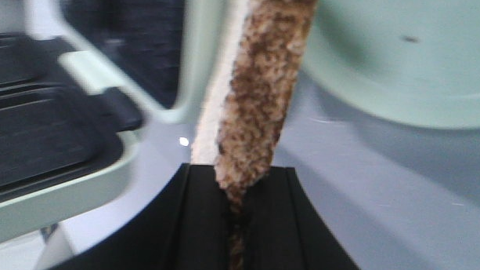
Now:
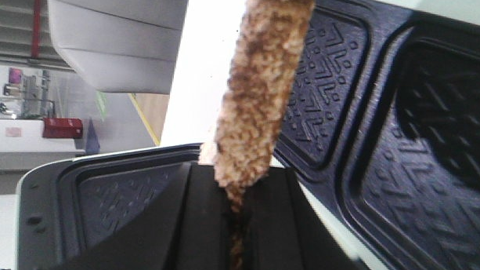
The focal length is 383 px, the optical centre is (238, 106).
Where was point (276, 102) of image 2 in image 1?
moved
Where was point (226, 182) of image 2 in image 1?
moved
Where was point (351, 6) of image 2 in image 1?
out of view
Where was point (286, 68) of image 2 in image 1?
moved
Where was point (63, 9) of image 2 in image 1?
out of view
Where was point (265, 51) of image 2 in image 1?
moved
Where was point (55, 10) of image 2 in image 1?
out of view
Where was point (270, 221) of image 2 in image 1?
on the gripper
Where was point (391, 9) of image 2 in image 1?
out of view
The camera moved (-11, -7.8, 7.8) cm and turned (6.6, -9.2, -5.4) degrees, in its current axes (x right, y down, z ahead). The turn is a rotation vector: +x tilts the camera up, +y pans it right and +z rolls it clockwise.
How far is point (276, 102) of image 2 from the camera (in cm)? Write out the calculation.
In image 1: it moved, so can't triangulate
Estimated depth ≈ 9.7 cm
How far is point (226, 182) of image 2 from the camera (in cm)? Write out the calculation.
In image 1: it moved, so can't triangulate
Estimated depth ≈ 10.3 cm
